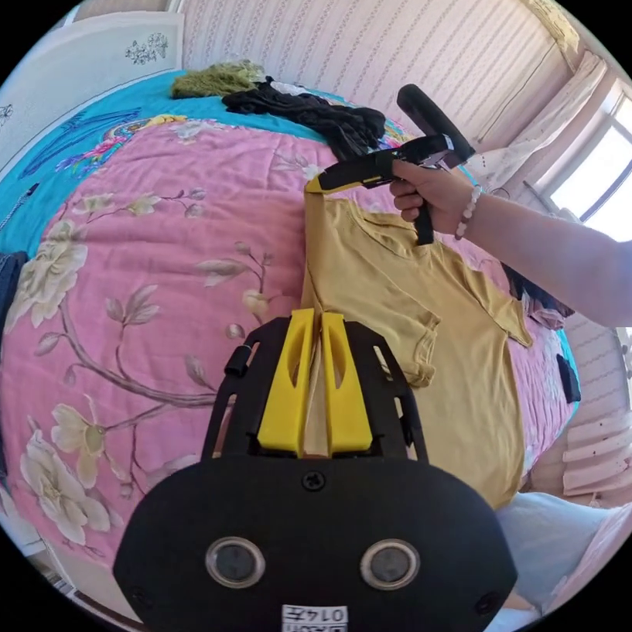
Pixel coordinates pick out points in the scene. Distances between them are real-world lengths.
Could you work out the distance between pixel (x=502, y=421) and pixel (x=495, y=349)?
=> 13.4 cm
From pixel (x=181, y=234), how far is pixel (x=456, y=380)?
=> 40.2 cm
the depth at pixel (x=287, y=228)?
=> 26.8 cm
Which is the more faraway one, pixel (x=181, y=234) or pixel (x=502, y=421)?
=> pixel (x=502, y=421)
